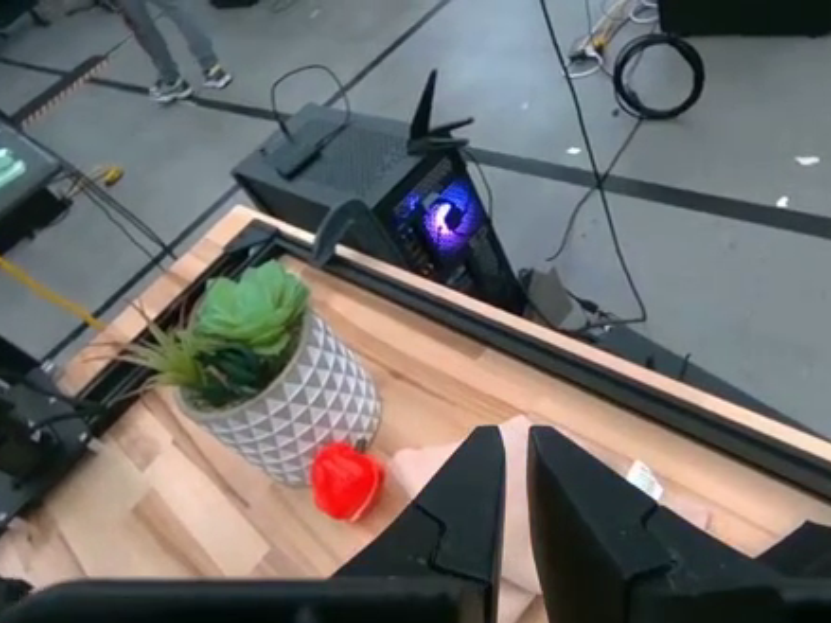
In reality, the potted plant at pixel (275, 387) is 12.2 centimeters wide.
